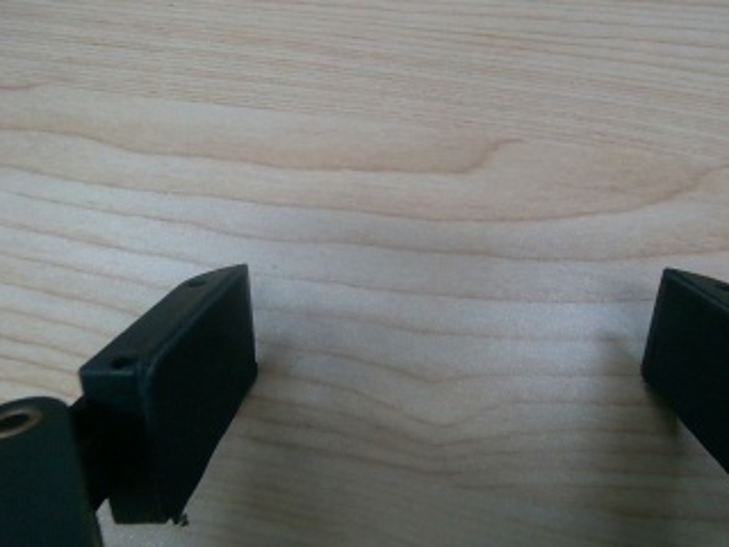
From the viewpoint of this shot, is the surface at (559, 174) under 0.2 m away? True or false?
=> true
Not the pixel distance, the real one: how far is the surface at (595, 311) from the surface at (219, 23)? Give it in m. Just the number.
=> 0.171
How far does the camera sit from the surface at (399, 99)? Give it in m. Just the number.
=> 0.171
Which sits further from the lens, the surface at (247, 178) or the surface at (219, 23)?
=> surface at (219, 23)
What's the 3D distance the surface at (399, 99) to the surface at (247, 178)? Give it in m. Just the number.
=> 0.059
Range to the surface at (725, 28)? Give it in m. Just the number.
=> 0.173
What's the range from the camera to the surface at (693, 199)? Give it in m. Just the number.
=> 0.145
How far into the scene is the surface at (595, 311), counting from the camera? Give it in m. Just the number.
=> 0.134
